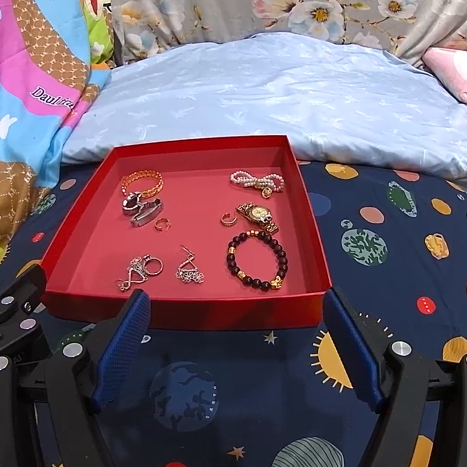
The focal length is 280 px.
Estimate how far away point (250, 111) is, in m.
0.44
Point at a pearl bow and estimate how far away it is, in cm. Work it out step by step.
Position in the image: (256, 183)
Opposite edges: (230, 182), (284, 187)
Span in pixels = √((284 − 230)² + (187 − 182)²) = 54 px
True span ≈ 6.8 cm
Depth = focal length × true span / span in pixels = 280 × 6.8 / 54 = 35.3 cm
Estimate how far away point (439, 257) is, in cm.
24.4
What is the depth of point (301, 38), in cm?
87.1
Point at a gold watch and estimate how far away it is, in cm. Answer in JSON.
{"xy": [257, 215], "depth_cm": 28.4}
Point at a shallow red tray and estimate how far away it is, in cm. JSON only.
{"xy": [79, 206], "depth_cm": 27.0}
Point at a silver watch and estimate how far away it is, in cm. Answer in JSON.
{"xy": [142, 210], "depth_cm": 30.9}
